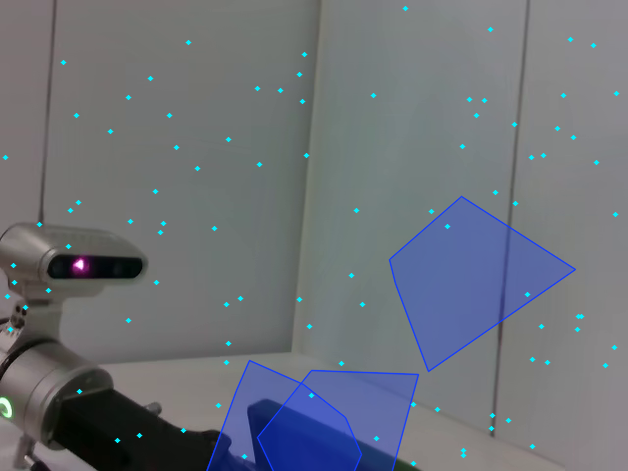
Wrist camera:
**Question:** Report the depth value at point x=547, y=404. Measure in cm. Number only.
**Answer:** 56.9

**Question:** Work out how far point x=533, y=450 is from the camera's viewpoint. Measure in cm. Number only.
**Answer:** 58.1

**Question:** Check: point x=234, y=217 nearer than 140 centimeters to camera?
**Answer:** Yes

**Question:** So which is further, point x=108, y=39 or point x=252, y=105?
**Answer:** point x=252, y=105

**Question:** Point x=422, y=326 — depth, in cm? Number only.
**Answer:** 71.6

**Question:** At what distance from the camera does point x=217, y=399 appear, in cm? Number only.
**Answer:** 70.0

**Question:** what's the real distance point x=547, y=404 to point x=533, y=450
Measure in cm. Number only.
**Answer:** 5.0

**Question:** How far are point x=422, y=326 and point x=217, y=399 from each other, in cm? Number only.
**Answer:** 25.8

